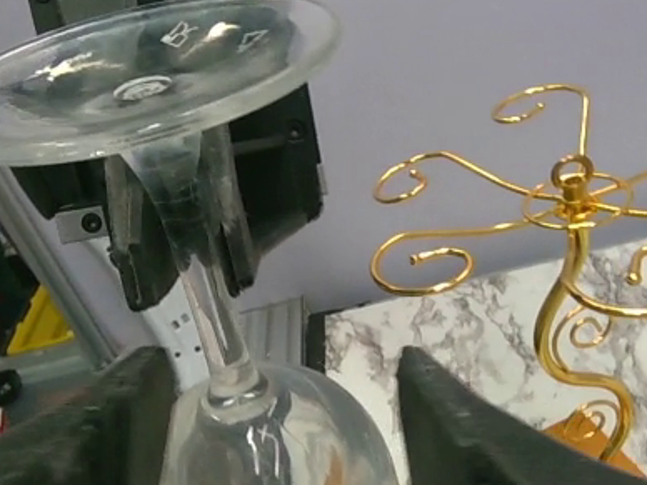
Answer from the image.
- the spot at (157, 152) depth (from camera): 12 cm
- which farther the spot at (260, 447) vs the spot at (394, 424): the spot at (394, 424)
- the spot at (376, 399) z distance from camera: 72 cm
